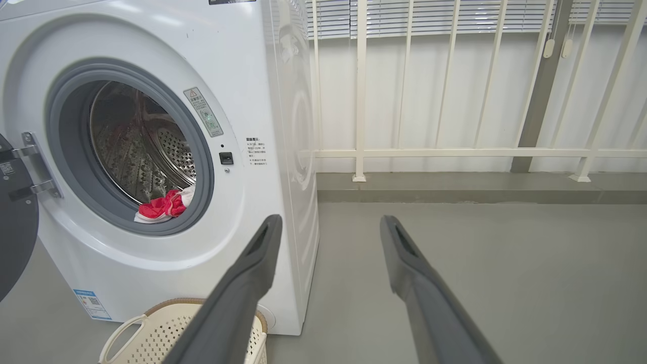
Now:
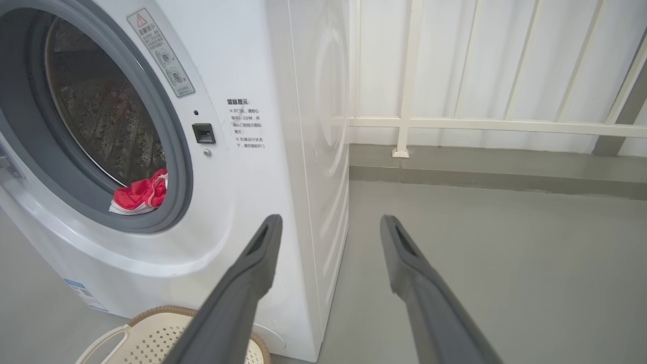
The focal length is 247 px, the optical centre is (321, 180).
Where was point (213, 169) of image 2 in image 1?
[230, 181]
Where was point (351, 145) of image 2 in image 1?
[317, 174]
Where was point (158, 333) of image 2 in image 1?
[167, 324]
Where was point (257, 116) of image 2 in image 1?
[263, 147]
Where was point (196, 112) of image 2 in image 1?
[222, 145]
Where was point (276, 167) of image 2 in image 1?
[273, 176]
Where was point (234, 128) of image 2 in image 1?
[249, 154]
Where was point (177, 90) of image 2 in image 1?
[211, 133]
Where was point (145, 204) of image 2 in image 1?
[165, 214]
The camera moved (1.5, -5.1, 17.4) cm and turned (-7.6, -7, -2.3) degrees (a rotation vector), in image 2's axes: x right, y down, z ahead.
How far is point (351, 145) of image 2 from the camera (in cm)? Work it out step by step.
In image 1: (317, 174)
Lens distortion: small
With the camera's turn undone = (317, 174) rotated by (7.6, 7, 2.3) degrees = (348, 141)
Disparity in y = 141 - 145 = -4 px, too small to triangulate
Estimated depth ~ 117.7 cm
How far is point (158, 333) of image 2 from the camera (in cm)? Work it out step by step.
In image 1: (167, 324)
Lens distortion: small
With the camera's turn undone = (167, 324) rotated by (7.6, 7, 2.3) degrees = (210, 271)
Disparity in y = 271 - 333 = -62 px
Pixels from centre = 271 - 180 = 91 px
Depth = (focal length * move down - pixels from centre * move ahead) / disparity = (247 * (-5.1) - 91 * 17.4) / (-62) = (-1259.7 - 1583.4) / (-62) = -2843.1 / (-62) = 45.9 cm
